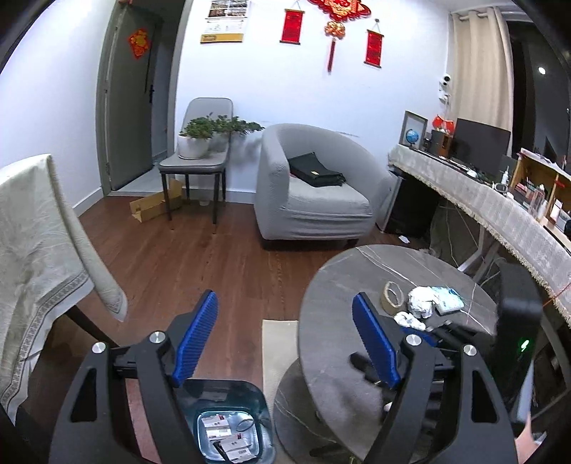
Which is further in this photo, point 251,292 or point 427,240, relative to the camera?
point 427,240

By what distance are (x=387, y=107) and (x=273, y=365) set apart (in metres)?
1.817

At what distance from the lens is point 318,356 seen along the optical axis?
232mm

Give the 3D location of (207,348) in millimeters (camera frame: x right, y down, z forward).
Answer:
(-282, 415, 701)

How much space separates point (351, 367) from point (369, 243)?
4.447ft

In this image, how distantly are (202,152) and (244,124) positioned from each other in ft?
1.059

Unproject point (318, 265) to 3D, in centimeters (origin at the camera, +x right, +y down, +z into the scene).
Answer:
(19.2, 16.2, 120.1)

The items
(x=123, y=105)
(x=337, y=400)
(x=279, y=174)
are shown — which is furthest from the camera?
(x=123, y=105)

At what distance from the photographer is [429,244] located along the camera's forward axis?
1.542m

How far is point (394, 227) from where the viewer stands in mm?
1619

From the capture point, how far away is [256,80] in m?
1.242

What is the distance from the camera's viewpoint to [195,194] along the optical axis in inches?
65.52

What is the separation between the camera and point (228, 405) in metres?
0.510

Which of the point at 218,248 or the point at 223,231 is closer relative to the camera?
the point at 218,248

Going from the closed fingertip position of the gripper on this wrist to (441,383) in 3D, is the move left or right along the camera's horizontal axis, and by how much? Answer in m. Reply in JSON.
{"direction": "right", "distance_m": 0.110}

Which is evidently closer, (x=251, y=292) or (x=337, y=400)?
(x=337, y=400)

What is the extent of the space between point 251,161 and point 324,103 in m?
0.704

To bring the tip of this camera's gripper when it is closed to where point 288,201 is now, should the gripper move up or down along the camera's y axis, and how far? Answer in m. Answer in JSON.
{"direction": "up", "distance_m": 0.206}

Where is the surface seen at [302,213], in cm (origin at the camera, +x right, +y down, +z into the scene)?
(9.5, -11.5, 108.4)

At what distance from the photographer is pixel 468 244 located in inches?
45.84

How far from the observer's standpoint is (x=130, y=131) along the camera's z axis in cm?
171.6

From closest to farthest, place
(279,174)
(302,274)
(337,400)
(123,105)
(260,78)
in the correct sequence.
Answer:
1. (337,400)
2. (279,174)
3. (302,274)
4. (260,78)
5. (123,105)

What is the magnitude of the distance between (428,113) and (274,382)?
6.946 feet

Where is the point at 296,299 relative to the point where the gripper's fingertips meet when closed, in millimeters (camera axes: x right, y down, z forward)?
(57, 254, 844)

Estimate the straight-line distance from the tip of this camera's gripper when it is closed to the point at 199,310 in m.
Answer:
0.052

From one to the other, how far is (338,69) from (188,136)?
1137mm

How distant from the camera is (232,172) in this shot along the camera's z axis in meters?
1.616
